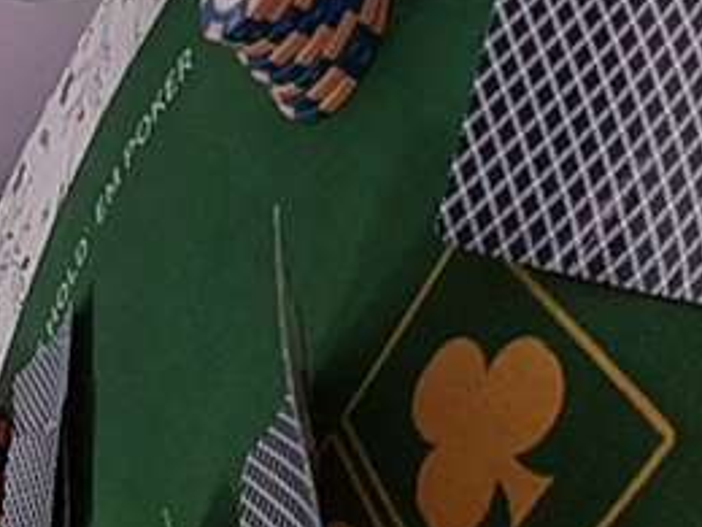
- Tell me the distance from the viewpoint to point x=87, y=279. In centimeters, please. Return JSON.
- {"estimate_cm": 29.8}
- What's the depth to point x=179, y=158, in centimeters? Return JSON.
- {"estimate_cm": 25.6}
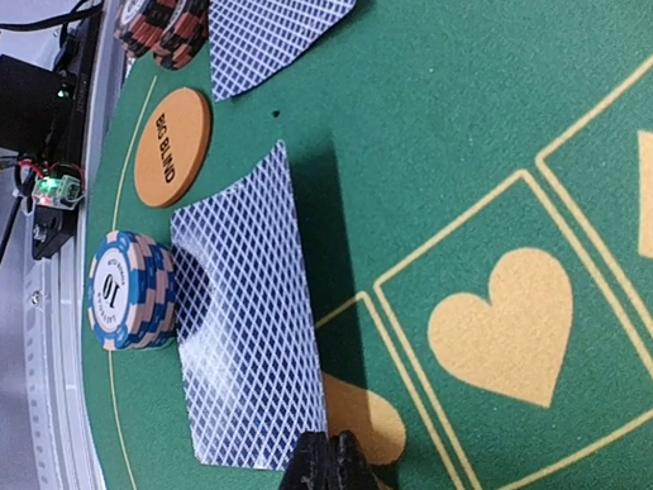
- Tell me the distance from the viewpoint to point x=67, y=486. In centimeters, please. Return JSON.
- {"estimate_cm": 20.1}
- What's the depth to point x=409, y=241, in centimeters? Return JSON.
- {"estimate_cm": 9.5}
